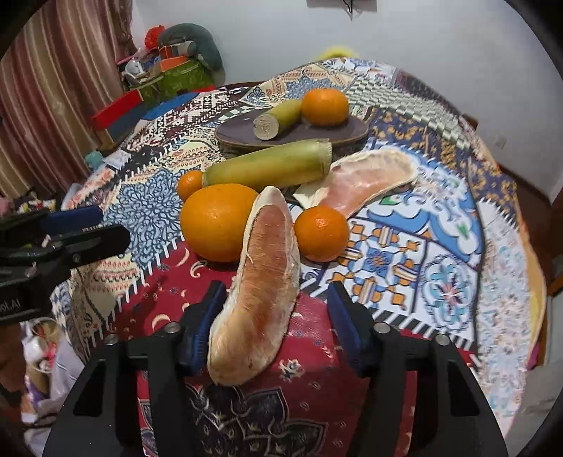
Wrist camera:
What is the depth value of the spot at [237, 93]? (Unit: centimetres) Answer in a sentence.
That's 36.1 cm.

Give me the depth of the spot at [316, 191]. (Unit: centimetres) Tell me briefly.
Maybe 17.4 cm.

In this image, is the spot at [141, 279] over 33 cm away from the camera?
nope

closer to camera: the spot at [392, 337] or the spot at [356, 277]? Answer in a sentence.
The nearer one is the spot at [392, 337].

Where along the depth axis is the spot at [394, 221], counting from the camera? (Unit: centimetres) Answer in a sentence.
The spot at [394, 221] sits about 14.8 cm away.

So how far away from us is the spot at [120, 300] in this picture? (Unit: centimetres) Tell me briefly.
13.1 cm or so.

